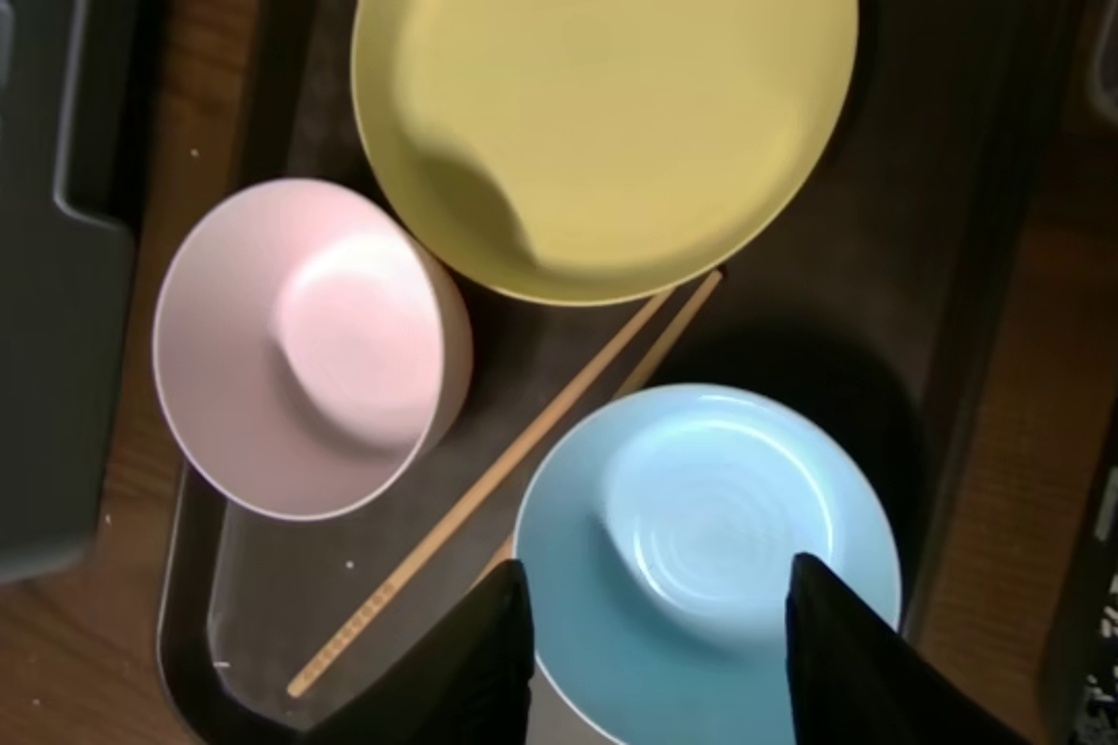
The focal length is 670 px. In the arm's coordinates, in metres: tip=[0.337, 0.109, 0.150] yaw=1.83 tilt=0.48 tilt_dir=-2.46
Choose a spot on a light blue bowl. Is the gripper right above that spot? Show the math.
Light blue bowl: at (696, 485)
Going straight down, the gripper lands at: (736, 469)
Offset right in the picture ≈ -0.014 m
Offset up in the picture ≈ -0.007 m
Picture right, in the arm's axes = (cos(yaw), sin(yaw)) = (cos(1.83), sin(1.83)) = (-0.256, 0.967)
Picture up, in the arm's axes = (-sin(yaw), cos(yaw)) = (-0.967, -0.256)
Move = offset right · picture right + offset up · picture up = -0.014 · (-0.256, 0.967) + (-0.007) · (-0.967, -0.256) = (0.010, -0.012) m
Target = tip + move = (0.337, 0.109) + (0.010, -0.012) = (0.347, 0.097) m
Distance to move = √(0.010² + (-0.012)²) = 0.016 m
Lined up (within 0.02 m)? 0.016 < 0.02, so yes
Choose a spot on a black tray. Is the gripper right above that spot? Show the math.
Black tray: at (847, 319)
Going straight down, the gripper lands at: (736, 469)
Offset right in the picture ≈ 0.039 m
Offset up in the picture ≈ 0.055 m
Picture right, in the arm's axes = (cos(yaw), sin(yaw)) = (cos(1.83), sin(1.83)) = (-0.256, 0.967)
Picture up, in the arm's axes = (-sin(yaw), cos(yaw)) = (-0.967, -0.256)
Move = offset right · picture right + offset up · picture up = 0.039 · (-0.256, 0.967) + 0.055 · (-0.967, -0.256) = (-0.063, 0.024) m
Target = tip + move = (0.337, 0.109) + (-0.063, 0.024) = (0.274, 0.133) m
Distance to move = √((-0.063)² + 0.024²) = 0.067 m
Lined up (within 0.02 m)? 0.067 ≥ 0.02, so no
